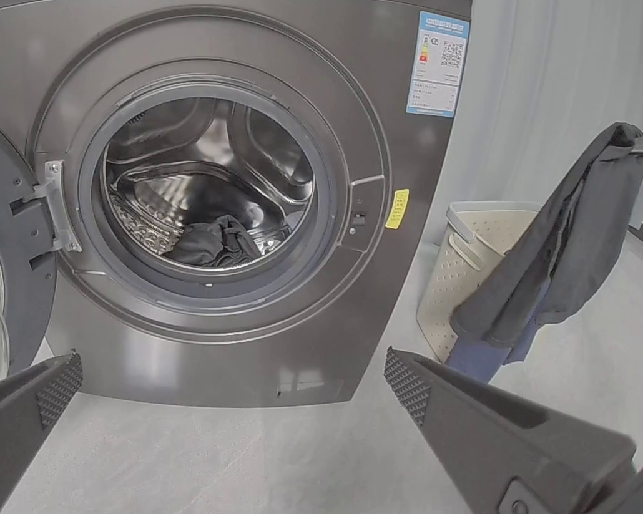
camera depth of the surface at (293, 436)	63.4 centimetres
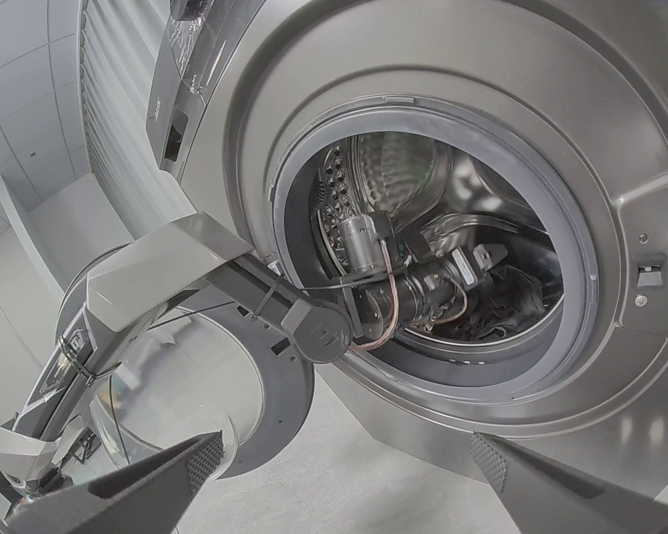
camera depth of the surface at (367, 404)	45.4 centimetres
